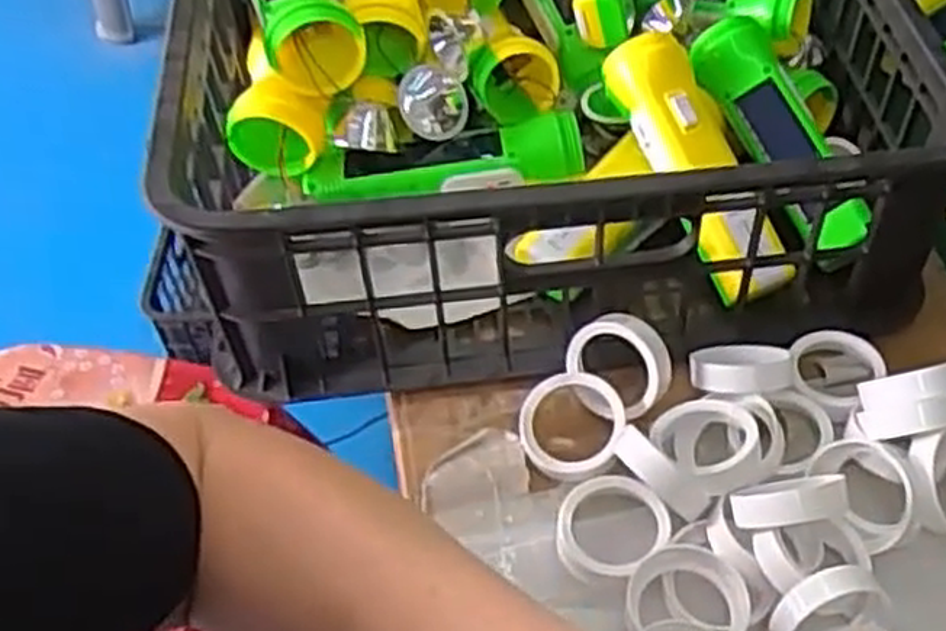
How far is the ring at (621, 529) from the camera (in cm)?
48.7
